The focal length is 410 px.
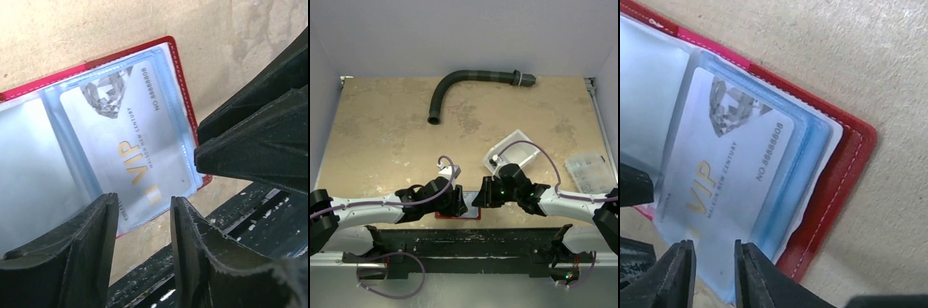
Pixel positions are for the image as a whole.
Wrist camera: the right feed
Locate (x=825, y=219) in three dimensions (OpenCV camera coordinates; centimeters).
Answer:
(1.9, 2.5, 16.0)

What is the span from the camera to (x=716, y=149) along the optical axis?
0.566 feet

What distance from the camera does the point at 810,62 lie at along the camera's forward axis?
0.155m

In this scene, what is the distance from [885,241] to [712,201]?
0.072 meters

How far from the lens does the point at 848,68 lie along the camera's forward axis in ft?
0.484

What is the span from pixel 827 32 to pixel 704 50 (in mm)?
54

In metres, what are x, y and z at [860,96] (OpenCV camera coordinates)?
(0.029, -0.020, 0.147)

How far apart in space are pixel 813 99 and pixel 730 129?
1.41 inches

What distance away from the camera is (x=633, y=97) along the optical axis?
198 millimetres

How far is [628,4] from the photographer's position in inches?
8.07

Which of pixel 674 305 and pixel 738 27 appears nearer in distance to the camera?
pixel 674 305

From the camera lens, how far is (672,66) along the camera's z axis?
0.182 metres

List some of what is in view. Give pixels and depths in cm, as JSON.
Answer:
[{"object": "dark-red wallet", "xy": [836, 178], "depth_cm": 15.4}]

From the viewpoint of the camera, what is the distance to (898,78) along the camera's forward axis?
0.139m

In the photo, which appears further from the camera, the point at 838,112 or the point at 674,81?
the point at 674,81

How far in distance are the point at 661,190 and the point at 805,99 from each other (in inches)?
3.42

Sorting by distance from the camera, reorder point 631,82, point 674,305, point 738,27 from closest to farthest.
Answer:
point 674,305 → point 738,27 → point 631,82

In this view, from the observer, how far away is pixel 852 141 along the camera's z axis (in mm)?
149
